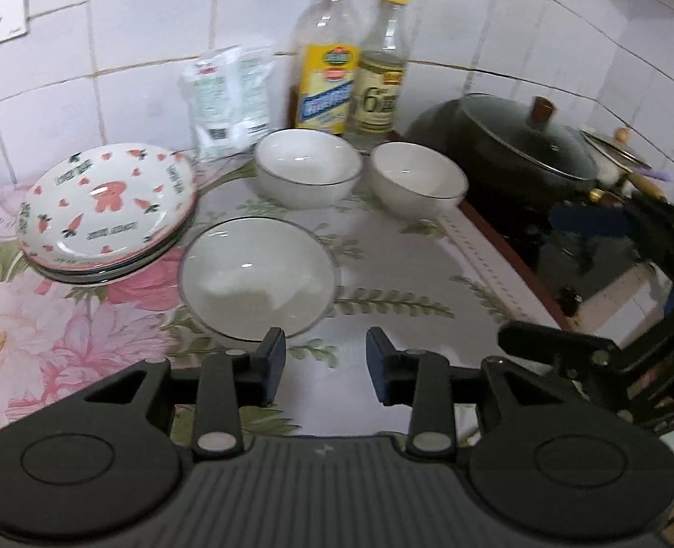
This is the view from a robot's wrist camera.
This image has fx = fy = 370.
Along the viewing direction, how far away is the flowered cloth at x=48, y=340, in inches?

approx. 9.7 inches

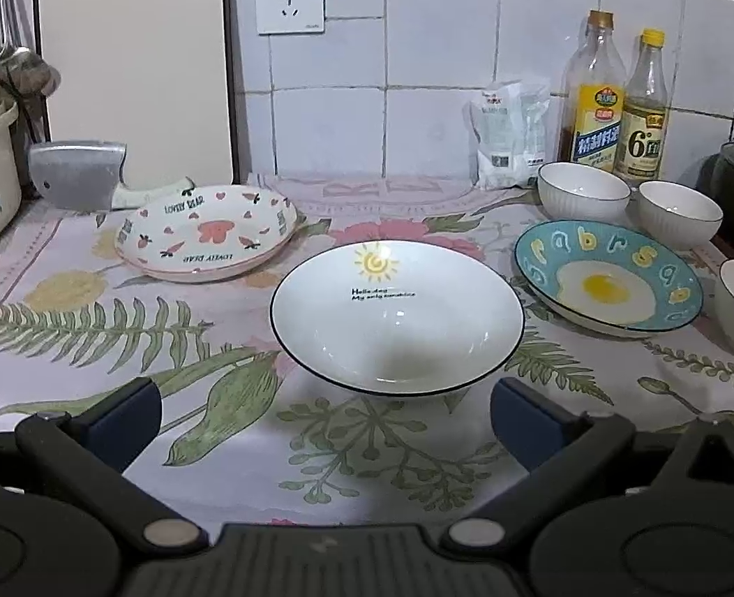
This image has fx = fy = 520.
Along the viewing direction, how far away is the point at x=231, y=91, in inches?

approx. 24.2 inches

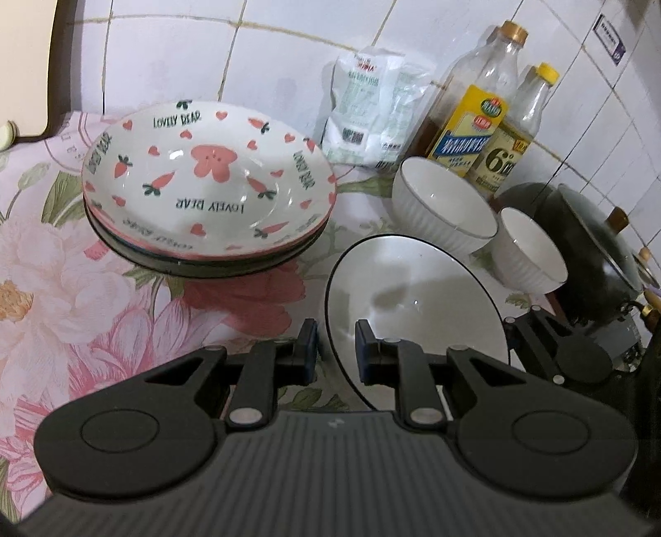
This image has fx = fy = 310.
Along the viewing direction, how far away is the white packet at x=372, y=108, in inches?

approx. 12.3 inches

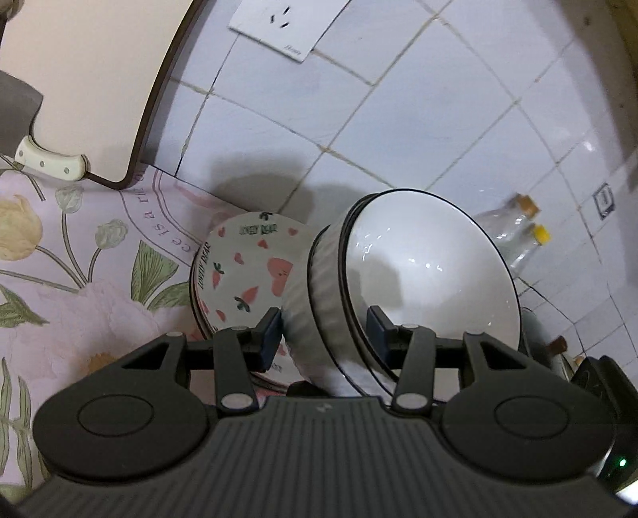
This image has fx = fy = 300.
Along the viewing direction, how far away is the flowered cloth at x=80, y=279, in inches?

approx. 8.1 inches

